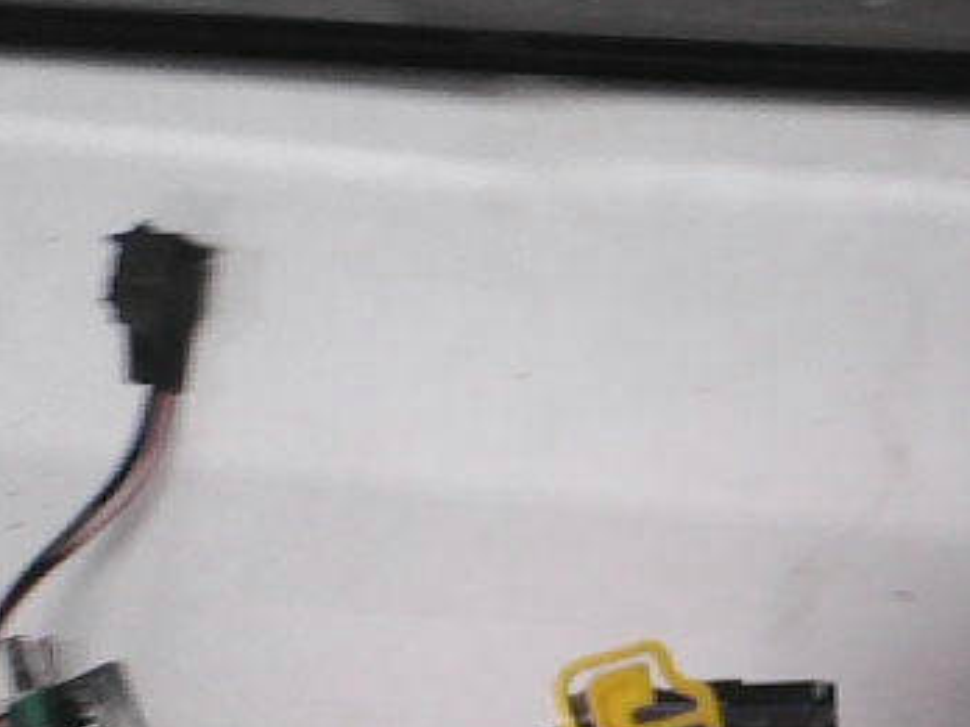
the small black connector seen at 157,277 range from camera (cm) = 34.4
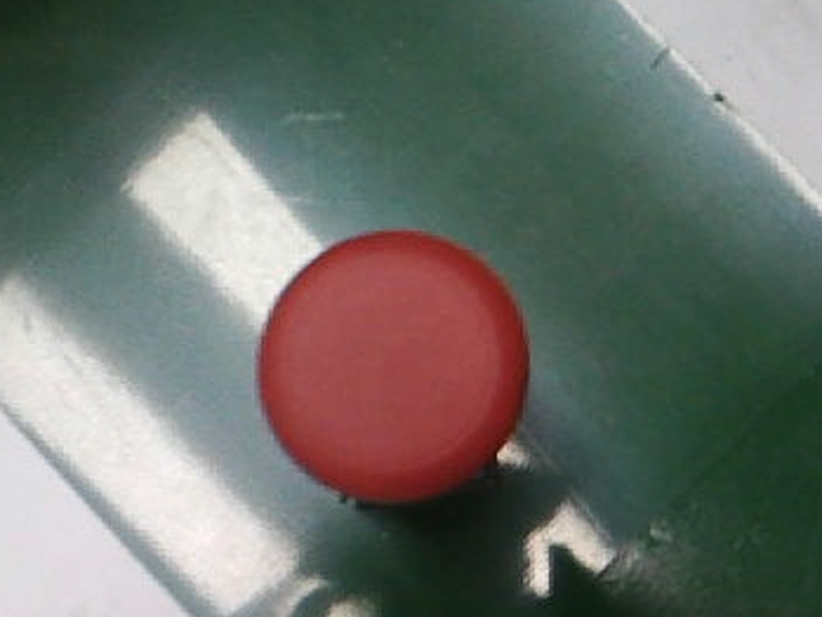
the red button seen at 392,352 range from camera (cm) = 15.0
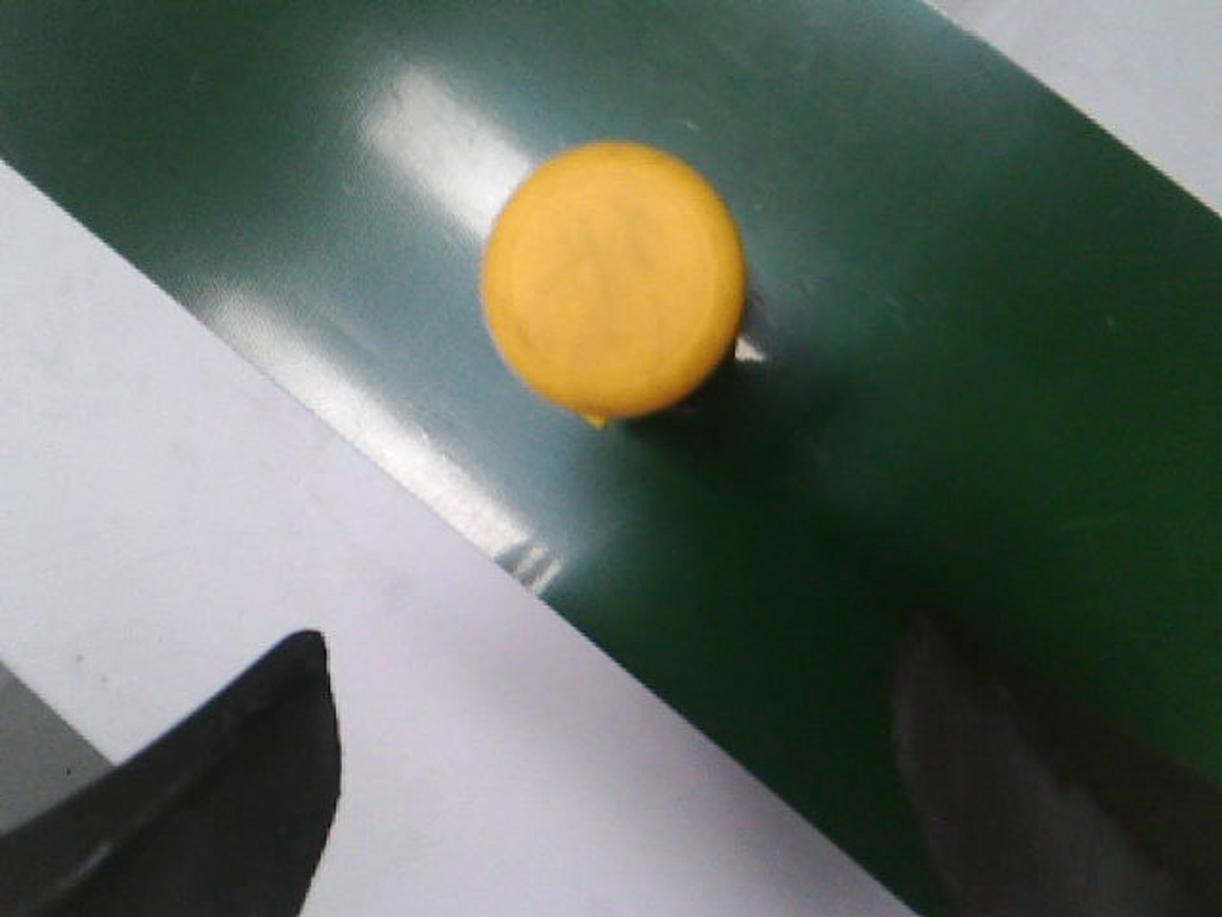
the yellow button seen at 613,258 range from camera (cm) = 10.3
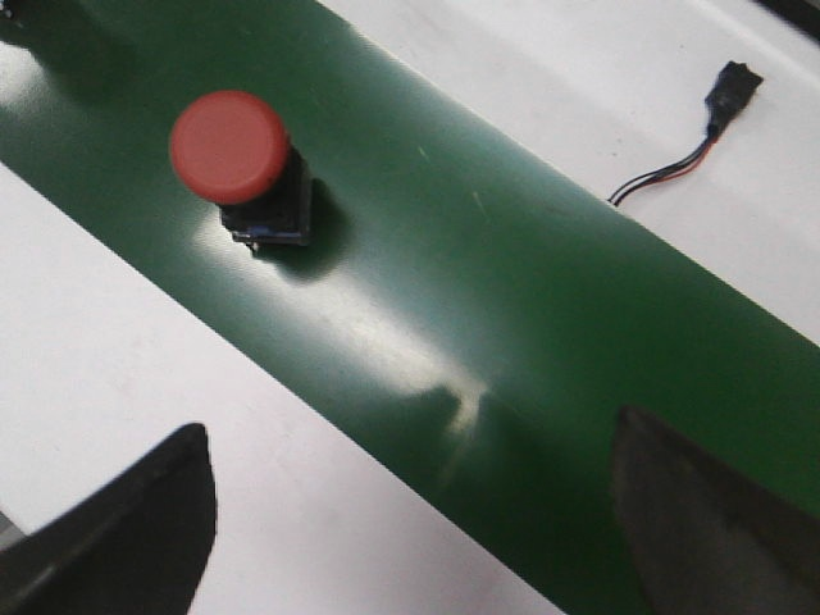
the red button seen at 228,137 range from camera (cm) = 20.0
